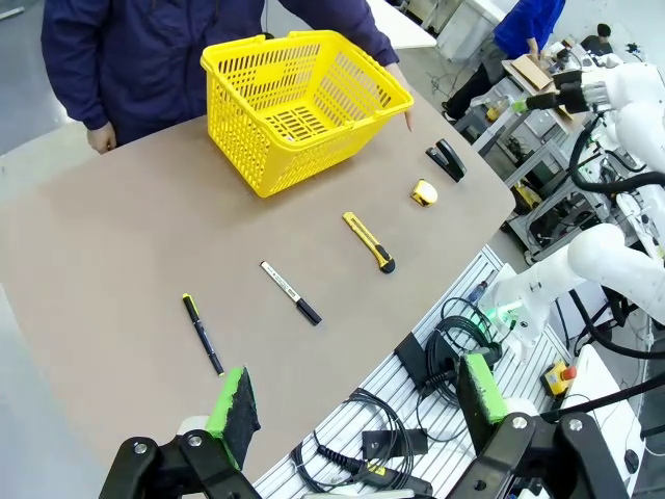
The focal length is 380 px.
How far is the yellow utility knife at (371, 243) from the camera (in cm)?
73.9
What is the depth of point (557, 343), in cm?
106.6
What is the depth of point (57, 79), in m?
0.501
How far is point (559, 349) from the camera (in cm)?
105.7
